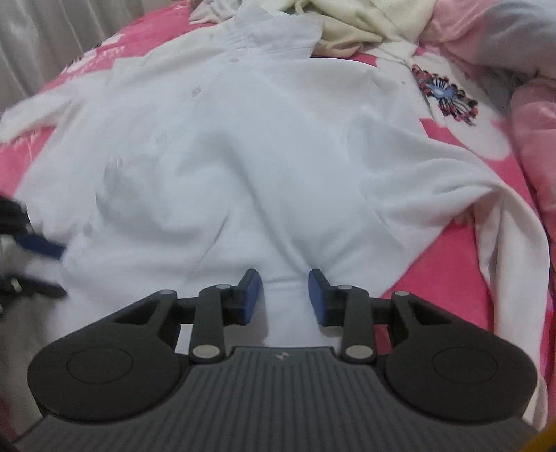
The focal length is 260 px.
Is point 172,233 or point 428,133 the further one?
point 428,133

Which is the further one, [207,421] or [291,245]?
[291,245]

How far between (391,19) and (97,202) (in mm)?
487

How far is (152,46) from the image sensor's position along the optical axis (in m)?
0.383

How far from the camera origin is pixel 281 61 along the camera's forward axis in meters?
0.279

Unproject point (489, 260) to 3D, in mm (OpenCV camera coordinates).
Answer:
(154, 35, 145)

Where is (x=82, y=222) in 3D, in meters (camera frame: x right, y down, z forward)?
(-0.182, 0.008, 0.188)

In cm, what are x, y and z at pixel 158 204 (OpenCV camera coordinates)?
(-8.9, -0.7, 17.6)

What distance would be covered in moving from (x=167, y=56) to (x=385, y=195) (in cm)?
36.7

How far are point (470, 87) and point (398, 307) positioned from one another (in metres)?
0.385

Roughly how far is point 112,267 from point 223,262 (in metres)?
0.093

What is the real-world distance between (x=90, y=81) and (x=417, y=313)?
522mm

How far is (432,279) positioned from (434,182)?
6.6 centimetres

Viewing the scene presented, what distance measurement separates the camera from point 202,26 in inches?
16.29

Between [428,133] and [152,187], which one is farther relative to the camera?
[428,133]

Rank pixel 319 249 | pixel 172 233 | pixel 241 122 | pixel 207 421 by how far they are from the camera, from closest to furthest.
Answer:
pixel 207 421 < pixel 319 249 < pixel 172 233 < pixel 241 122

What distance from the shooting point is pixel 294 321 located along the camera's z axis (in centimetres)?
13.2

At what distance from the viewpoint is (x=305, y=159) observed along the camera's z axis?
0.179 m

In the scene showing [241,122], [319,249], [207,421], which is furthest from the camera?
[241,122]

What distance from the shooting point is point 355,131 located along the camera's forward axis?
0.627ft

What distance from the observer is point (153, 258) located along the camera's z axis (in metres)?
0.164

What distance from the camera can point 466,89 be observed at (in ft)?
0.916

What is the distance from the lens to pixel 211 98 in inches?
9.30
